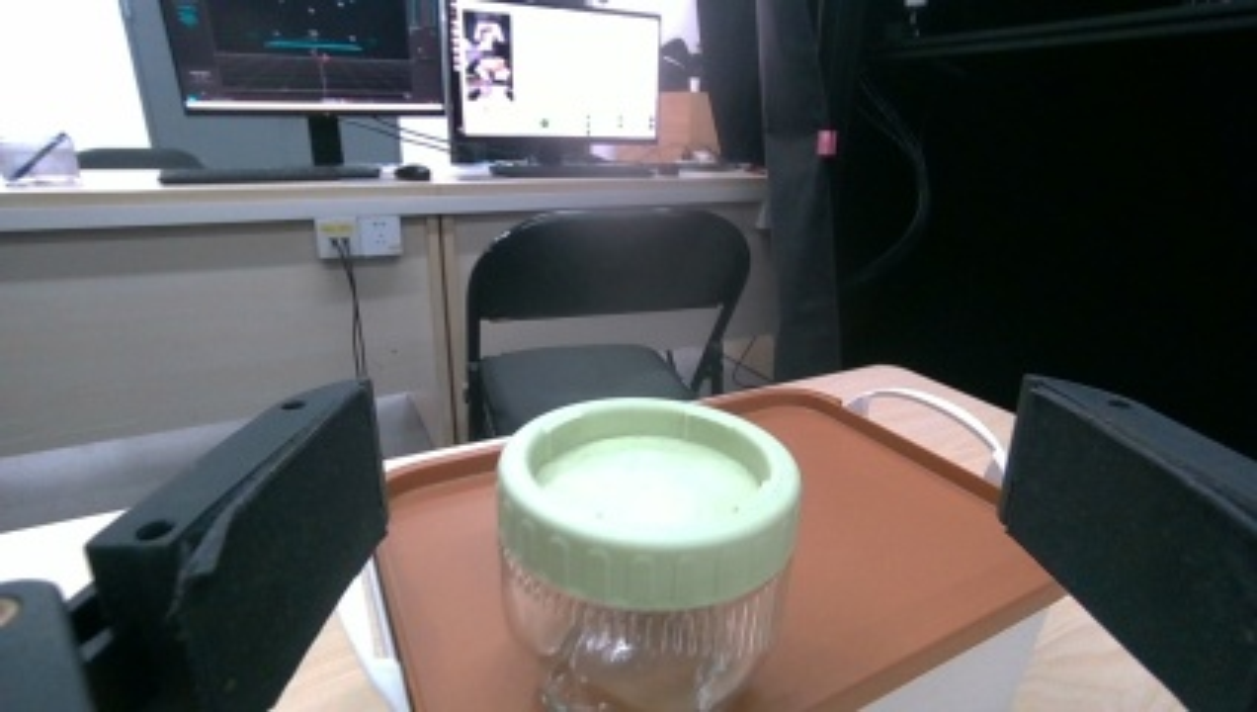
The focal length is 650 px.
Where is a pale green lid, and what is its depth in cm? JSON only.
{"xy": [647, 485], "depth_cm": 17.4}
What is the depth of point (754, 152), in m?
2.11
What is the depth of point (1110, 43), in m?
1.01
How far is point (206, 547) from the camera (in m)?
0.06
